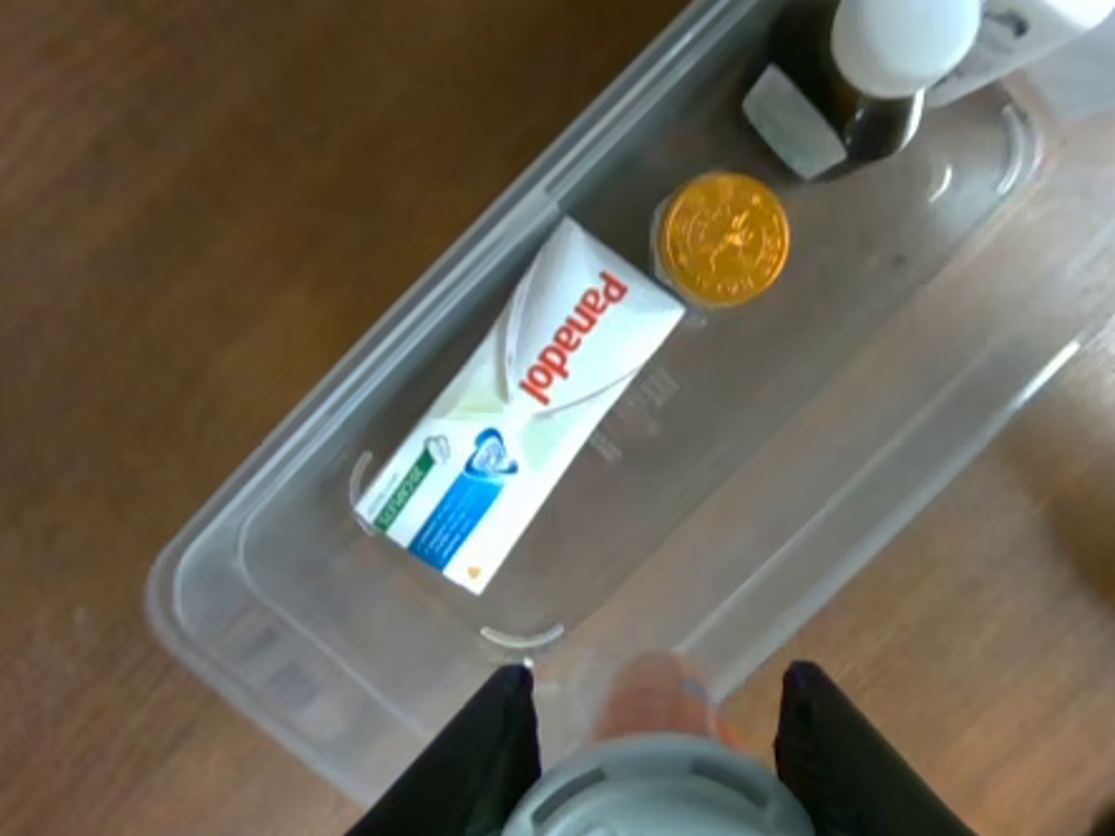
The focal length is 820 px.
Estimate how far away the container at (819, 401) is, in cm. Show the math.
Real size ≈ 19.9 cm
Opposite edges: (553, 147), (918, 512)
Size in pixels = √((918 − 553)² + (512 − 147)²) = 516 px
Depth = focal length × real size / size in pixels = 820 × 19.9 / 516 = 31.6 cm
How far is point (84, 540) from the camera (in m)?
0.296
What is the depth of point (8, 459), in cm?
28.9
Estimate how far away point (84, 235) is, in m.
0.281
